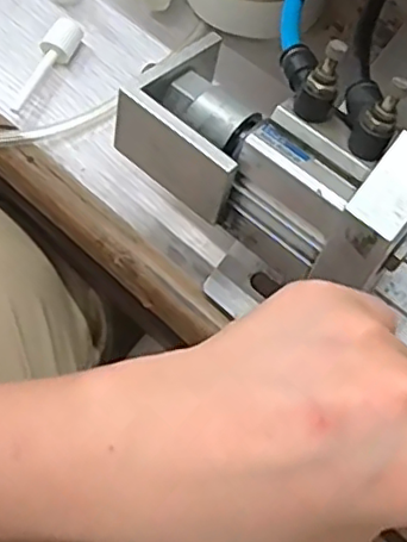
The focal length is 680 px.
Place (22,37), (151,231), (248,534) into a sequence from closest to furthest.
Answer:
(248,534) → (151,231) → (22,37)

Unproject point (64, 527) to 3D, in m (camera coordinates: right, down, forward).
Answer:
(-0.039, 0.070, 0.205)

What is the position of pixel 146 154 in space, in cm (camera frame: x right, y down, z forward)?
(-2.4, -5.0, 28.9)

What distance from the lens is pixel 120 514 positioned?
0.656ft

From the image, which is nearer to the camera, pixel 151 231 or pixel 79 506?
pixel 79 506

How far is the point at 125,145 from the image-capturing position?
0.30 meters

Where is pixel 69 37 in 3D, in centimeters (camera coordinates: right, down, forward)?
(-7.8, -13.6, 38.6)

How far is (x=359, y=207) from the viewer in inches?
9.47

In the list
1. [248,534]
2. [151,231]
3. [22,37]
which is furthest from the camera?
[22,37]

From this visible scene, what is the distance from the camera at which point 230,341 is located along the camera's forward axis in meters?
0.21

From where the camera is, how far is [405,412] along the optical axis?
186 millimetres

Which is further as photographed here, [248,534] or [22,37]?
[22,37]

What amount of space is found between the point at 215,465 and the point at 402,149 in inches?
4.88

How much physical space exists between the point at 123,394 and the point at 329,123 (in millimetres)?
130

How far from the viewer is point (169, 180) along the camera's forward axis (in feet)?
0.95

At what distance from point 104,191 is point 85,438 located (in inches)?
7.43

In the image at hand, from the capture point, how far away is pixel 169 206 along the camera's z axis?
358 millimetres

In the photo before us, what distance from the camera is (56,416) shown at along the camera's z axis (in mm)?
211

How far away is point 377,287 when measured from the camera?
0.999 feet

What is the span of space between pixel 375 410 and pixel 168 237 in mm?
186

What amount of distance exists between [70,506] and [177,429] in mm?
37
